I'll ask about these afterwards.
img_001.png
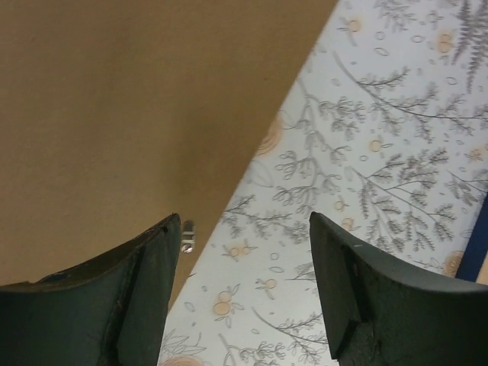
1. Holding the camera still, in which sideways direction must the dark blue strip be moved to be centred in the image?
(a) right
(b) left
(b) left
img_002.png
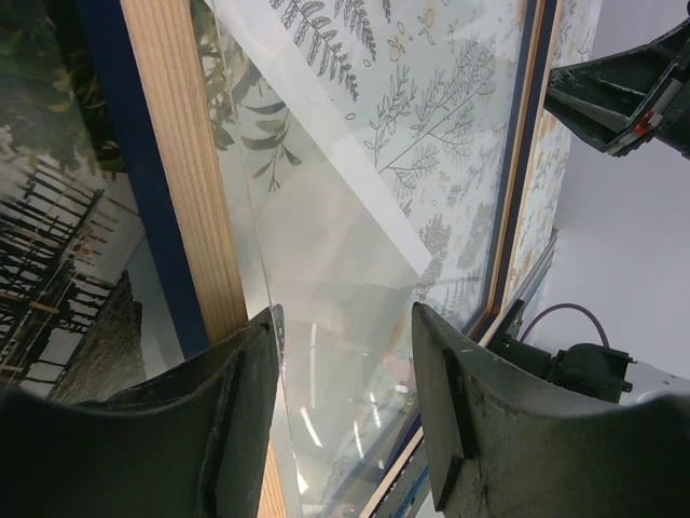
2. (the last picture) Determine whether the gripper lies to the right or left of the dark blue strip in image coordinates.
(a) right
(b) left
(a) right
